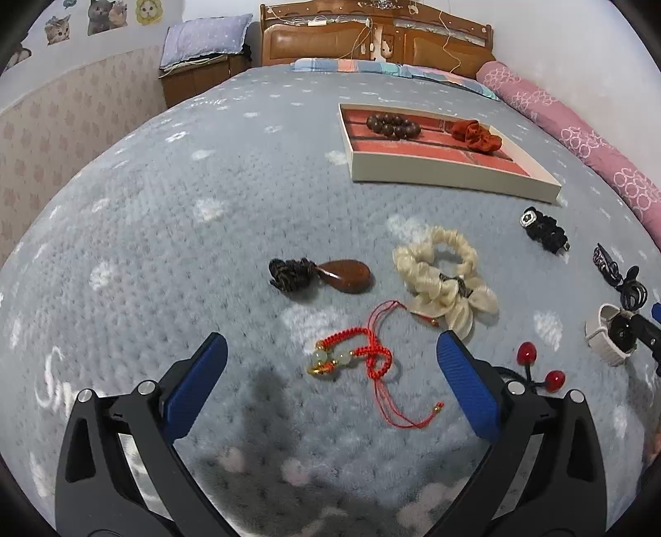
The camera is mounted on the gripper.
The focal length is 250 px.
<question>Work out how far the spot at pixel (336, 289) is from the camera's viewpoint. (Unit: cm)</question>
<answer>17.3 centimetres</answer>
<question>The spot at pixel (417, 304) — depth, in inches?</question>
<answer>6.0 inches</answer>
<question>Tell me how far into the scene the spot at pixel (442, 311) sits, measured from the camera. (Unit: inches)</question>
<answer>5.6 inches</answer>
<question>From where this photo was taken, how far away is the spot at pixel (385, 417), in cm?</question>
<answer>11.3 centimetres</answer>
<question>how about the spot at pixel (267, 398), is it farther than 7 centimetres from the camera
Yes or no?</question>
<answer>yes</answer>
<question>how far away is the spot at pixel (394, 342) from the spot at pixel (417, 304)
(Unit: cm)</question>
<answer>2.7 centimetres</answer>
